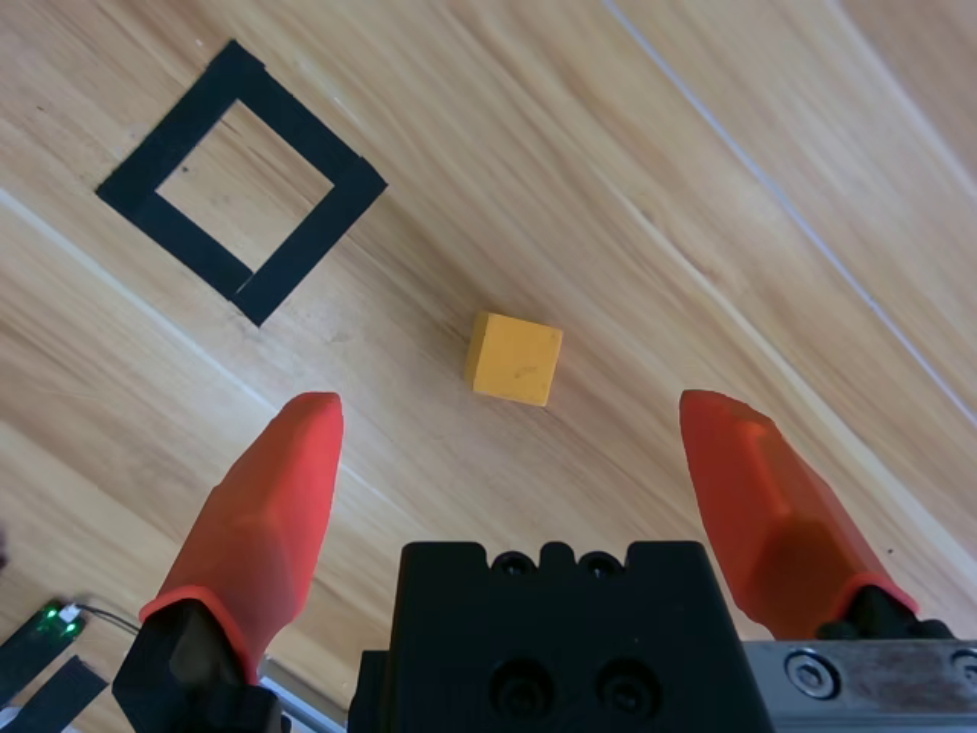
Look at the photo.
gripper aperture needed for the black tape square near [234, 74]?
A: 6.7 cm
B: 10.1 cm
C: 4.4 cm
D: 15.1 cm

B: 10.1 cm

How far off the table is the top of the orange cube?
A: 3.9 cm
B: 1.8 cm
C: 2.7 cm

A: 3.9 cm

